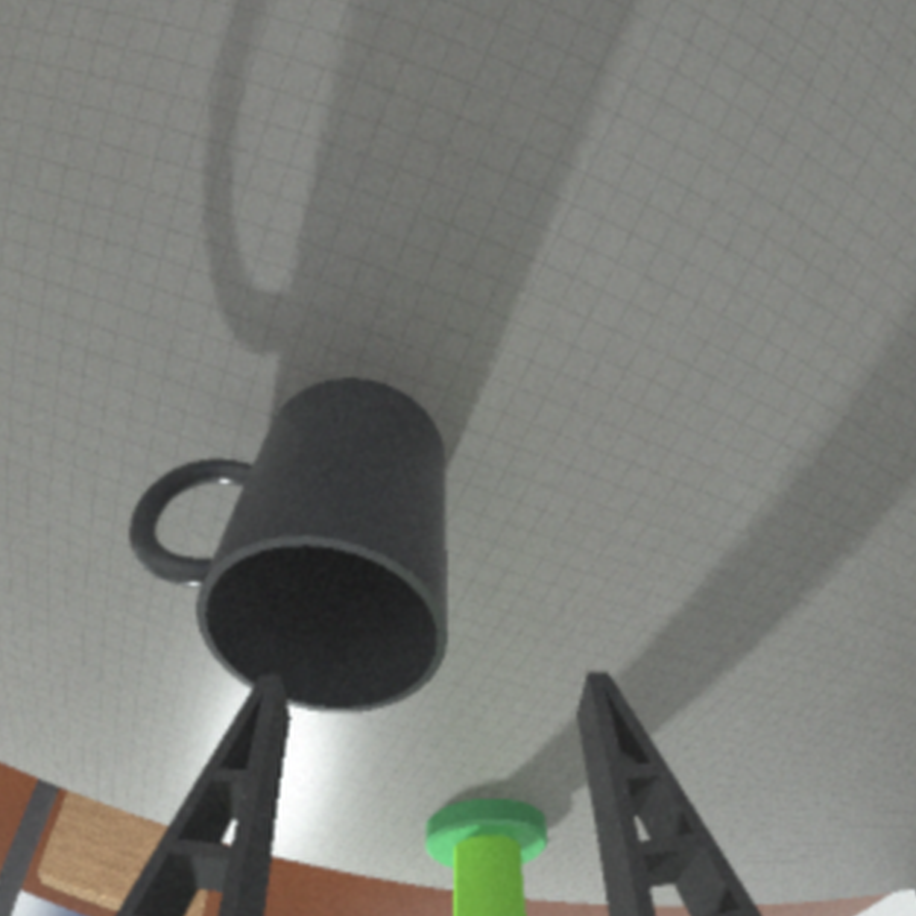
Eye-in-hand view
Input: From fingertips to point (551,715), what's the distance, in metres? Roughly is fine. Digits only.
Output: 0.27
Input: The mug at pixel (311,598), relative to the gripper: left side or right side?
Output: left
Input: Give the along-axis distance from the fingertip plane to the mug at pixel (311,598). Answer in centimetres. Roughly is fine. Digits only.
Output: 10
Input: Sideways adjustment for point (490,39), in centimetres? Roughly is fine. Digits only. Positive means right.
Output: 2
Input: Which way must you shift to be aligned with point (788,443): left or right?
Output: right
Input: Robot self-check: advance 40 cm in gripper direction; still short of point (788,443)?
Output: nope
